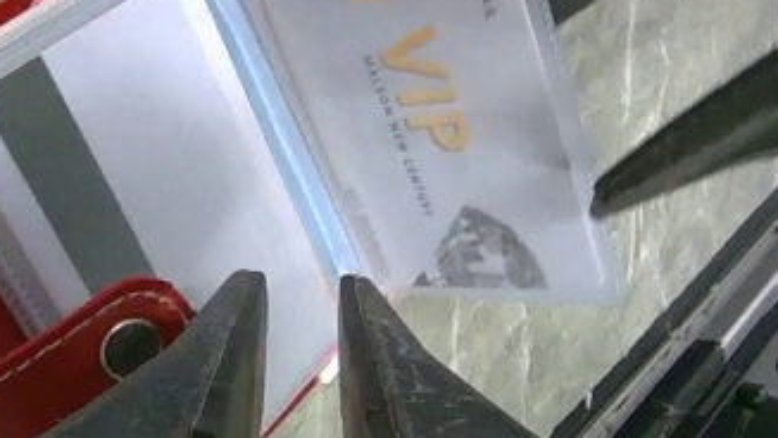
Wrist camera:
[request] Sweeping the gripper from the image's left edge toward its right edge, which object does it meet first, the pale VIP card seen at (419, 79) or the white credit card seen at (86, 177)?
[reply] the white credit card
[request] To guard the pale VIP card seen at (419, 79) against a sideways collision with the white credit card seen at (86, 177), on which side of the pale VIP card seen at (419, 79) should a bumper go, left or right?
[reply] left
